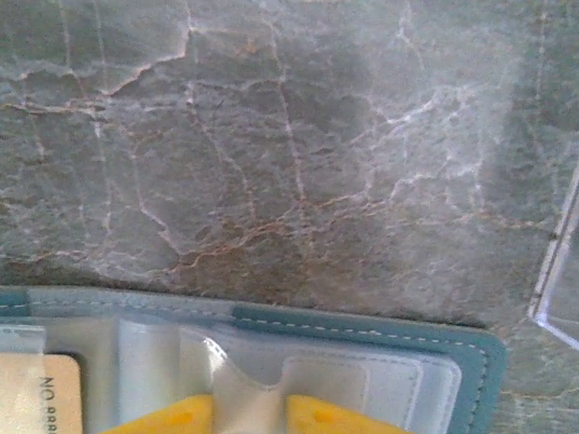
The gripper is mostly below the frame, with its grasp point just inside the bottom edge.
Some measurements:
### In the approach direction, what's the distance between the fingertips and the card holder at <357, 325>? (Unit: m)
0.006 m

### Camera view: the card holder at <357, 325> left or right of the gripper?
right

